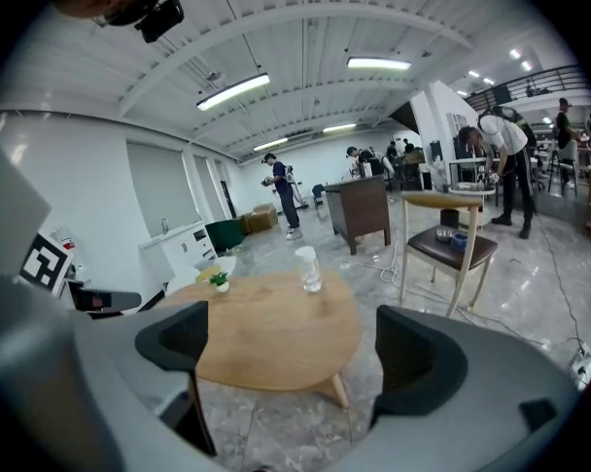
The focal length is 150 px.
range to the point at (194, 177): 2.85 m
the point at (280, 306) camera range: 0.45 m
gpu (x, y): no gpu visible
